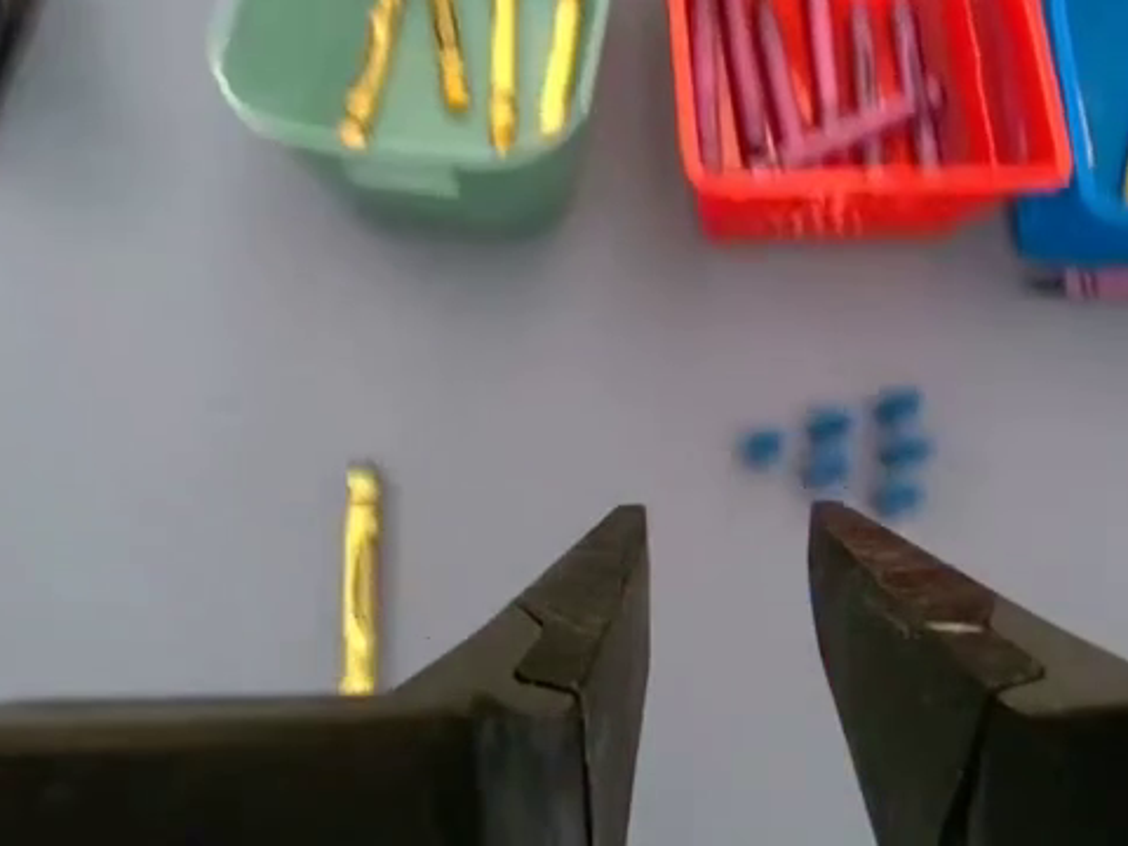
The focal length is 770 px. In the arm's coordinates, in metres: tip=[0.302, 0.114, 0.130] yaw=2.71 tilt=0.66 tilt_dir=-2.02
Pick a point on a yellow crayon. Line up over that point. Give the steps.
Yellow crayon: at (358, 576)
Spot straight below the gripper: (682, 613)
Offset right in the image ≈ -0.096 m
Offset up in the image ≈ 0.008 m
Image right, in the arm's axes = (cos(yaw), sin(yaw)) = (cos(2.71), sin(2.71)) = (-0.908, 0.418)
Image up, in the arm's axes = (-sin(yaw), cos(yaw)) = (-0.418, -0.908)
Move = offset right × image right + offset up × image up = -0.096 × (-0.908, 0.418) + 0.008 × (-0.418, -0.908) = (0.084, -0.047) m
Target = tip + move = (0.302, 0.114) + (0.084, -0.047) = (0.386, 0.067) m
Distance to move = √(0.084² + (-0.047)²) = 0.096 m
Lined up already (within 0.02 m)? 0.096 ≥ 0.02, so no
